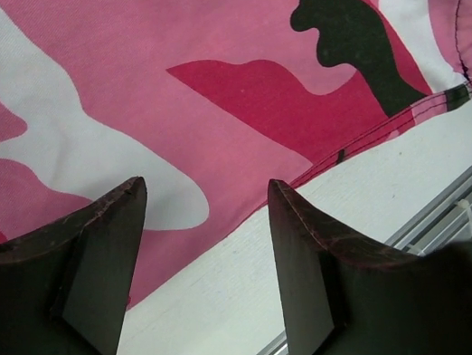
Operator: Would nudging the camera leftward bring the near-edge rail at <448, 208> closer to the middle of the view? Return JSON.
Robot: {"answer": "no"}
Operator: If this photo were rotated 180 degrees, would the near-edge rail at <448, 208> end up left of centre? Return JSON.
Robot: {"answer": "yes"}
Operator: Suppose a camera move to centre the trousers at <162, 62> is too small. Which side of centre will the trousers at <162, 62> still be on, right or left? Return JSON.
Robot: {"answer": "left"}
